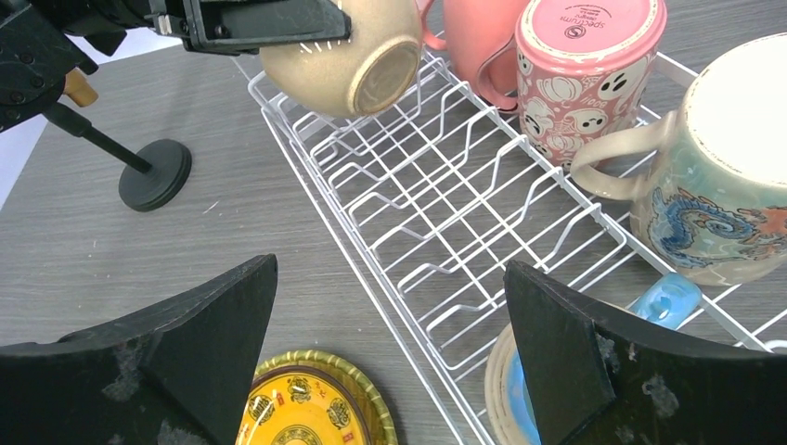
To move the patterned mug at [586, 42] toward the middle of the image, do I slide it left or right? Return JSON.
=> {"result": "left"}
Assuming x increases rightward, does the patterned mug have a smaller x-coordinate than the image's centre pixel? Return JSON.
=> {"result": "no"}
